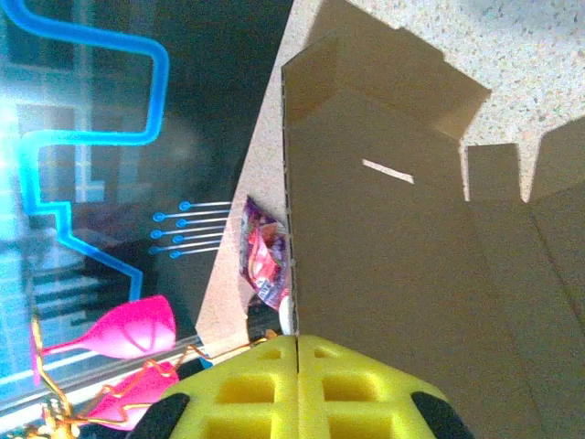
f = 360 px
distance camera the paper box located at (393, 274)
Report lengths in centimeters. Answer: 16.9 centimeters.
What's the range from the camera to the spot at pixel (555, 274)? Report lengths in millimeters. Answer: 226 millimeters.
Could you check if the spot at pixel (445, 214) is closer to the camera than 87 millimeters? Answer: No.
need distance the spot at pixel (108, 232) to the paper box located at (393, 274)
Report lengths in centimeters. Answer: 48.4 centimeters.
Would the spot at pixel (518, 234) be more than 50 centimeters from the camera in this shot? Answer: No.
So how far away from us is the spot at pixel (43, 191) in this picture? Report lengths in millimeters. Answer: 437 millimeters.
